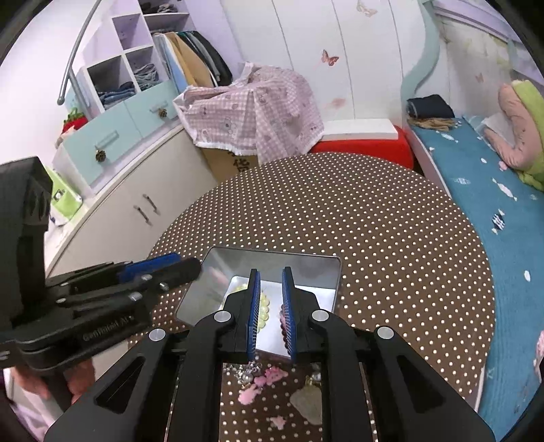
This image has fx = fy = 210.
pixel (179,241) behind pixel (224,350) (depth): 12.2 inches.
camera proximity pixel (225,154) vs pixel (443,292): Pixel (443,292).
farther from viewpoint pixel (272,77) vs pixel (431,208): Pixel (272,77).
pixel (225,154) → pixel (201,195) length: 10.8 inches.
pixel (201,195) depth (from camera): 46.2 inches.
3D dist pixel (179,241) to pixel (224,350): 13.6 inches.
